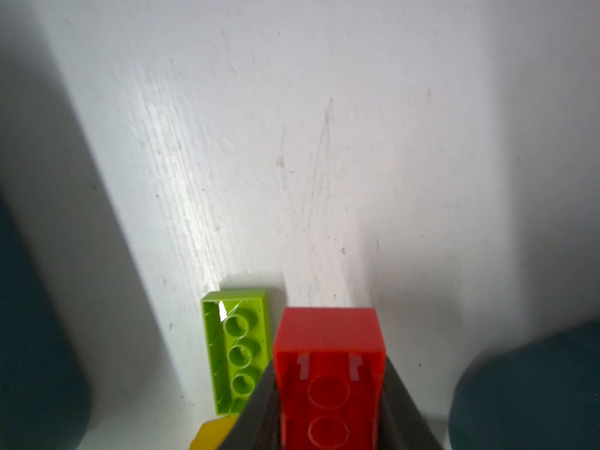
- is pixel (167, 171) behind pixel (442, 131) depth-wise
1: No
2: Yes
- 2: Yes
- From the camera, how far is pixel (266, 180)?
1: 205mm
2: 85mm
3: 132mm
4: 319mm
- 3: 132mm
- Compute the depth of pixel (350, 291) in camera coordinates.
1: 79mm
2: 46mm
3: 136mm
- 3: 136mm
